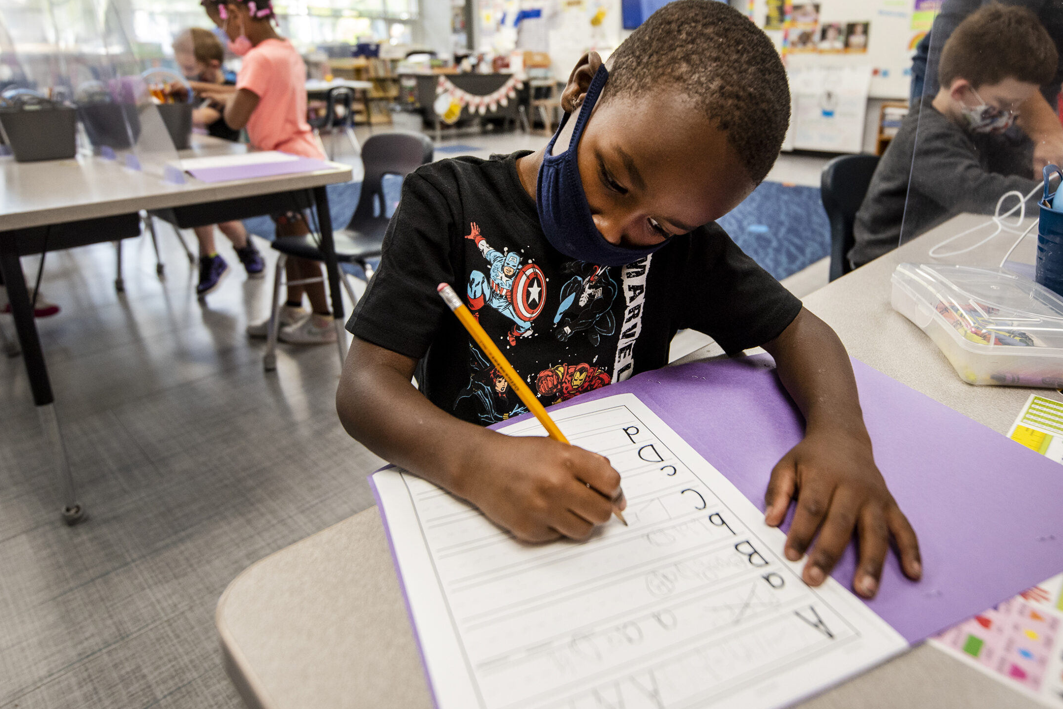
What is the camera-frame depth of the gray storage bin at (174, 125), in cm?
225.2
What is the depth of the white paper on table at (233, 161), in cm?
191.0
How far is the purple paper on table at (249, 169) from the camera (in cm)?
172.9
